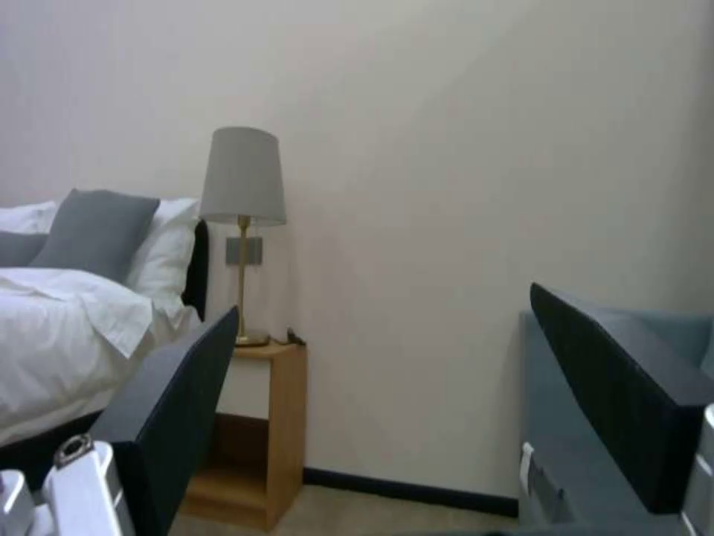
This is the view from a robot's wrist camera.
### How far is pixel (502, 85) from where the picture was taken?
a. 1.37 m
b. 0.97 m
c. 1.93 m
a. 1.37 m

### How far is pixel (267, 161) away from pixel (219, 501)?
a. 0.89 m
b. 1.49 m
a. 0.89 m

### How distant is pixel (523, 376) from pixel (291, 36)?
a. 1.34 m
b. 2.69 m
a. 1.34 m

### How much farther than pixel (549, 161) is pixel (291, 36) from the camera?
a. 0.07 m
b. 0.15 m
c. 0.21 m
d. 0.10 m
c. 0.21 m

